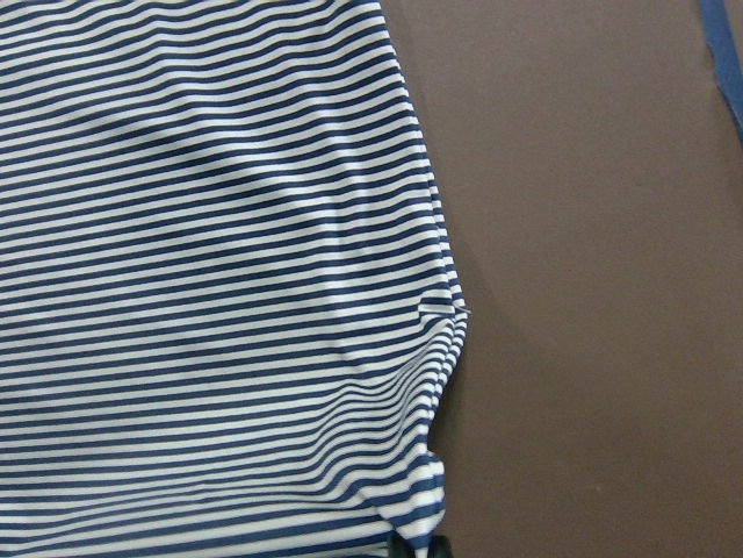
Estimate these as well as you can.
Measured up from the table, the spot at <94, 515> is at 23 millimeters.
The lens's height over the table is 234 millimeters.
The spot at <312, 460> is 22 millimeters above the table.
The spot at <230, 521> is 41 millimeters above the table.
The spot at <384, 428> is 34 millimeters above the table.
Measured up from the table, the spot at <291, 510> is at 41 millimeters.
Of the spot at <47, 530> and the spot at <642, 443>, the spot at <642, 443> is lower.
